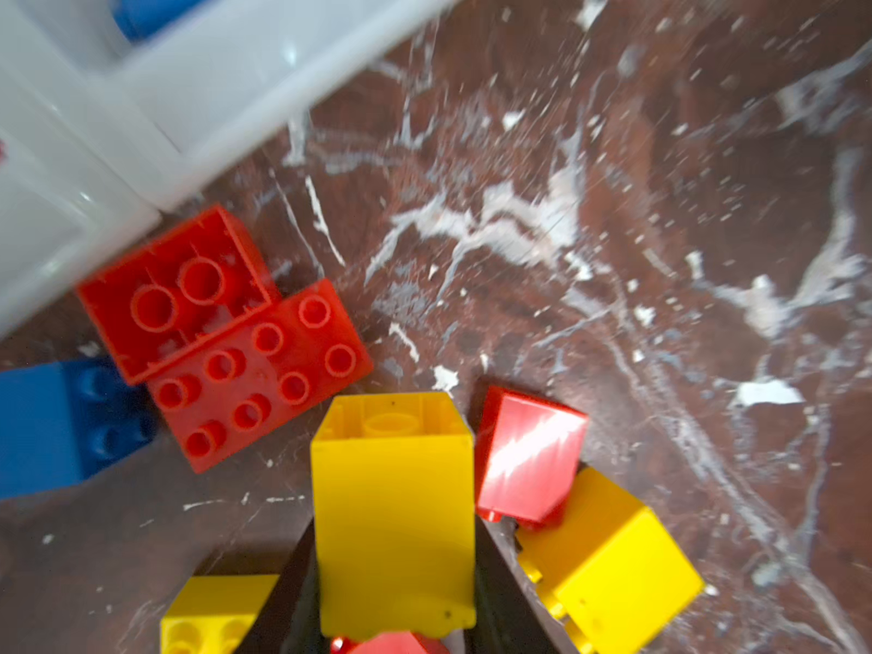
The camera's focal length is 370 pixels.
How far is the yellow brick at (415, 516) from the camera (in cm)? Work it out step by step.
Real span ≈ 3.2 cm
Endpoints: (315, 520), (474, 514)
Apparent span = √((474 − 315)² + (520 − 514)²) = 159 px
Depth = focal length × real span ÷ apparent span = 370 × 3.2 ÷ 159 = 7.4 cm
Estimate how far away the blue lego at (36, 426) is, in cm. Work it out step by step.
Real span ≈ 3.1 cm
Endpoints: (25, 368), (48, 489)
Apparent span = √((48 − 25)² + (489 − 368)²) = 123 px
Depth = focal length × real span ÷ apparent span = 370 × 3.1 ÷ 123 = 9.3 cm
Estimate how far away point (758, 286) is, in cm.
14.8
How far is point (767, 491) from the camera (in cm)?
15.0
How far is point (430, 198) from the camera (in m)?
0.138
